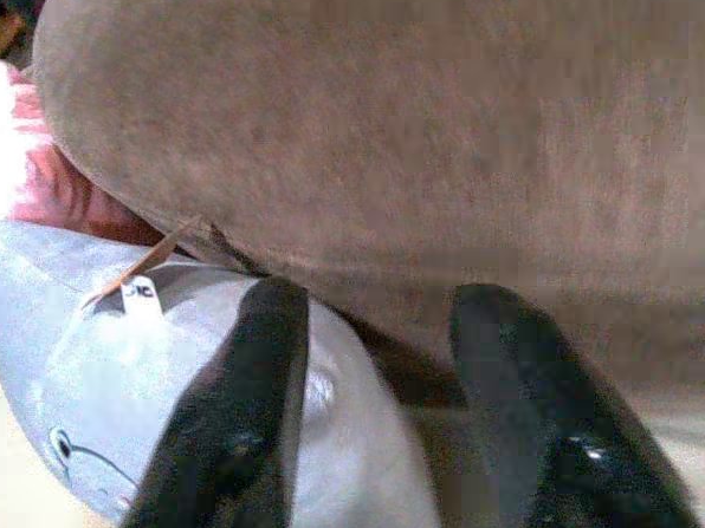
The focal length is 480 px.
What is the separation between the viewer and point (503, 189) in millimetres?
139

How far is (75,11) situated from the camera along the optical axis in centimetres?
27.3

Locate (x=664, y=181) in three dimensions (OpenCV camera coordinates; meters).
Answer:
(0.081, -0.021, 0.124)

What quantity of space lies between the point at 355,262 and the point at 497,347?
0.328ft

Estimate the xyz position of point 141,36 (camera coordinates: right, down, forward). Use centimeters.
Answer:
(-9.9, -10.7, 22.3)

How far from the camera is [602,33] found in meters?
0.130

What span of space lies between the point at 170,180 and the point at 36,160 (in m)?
0.159

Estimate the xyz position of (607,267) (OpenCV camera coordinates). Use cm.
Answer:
(7.2, 0.1, 13.5)

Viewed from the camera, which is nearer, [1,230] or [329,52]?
[329,52]

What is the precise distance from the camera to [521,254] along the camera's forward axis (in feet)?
0.467

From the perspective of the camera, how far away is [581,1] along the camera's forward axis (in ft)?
0.436

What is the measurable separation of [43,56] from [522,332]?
0.331 meters

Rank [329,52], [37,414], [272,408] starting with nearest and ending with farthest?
[272,408], [329,52], [37,414]

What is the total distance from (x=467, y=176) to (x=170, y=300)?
128 mm

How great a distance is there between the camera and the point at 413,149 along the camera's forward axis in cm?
15.0

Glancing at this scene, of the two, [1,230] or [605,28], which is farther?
[1,230]

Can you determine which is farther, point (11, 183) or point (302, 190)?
point (11, 183)

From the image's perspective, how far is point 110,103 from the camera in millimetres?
229

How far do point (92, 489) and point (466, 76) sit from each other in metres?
0.221

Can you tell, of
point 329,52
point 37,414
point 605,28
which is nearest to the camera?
point 605,28

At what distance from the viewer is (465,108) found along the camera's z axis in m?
0.143

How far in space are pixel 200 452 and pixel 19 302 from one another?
9.77 inches

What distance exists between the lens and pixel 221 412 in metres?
0.060
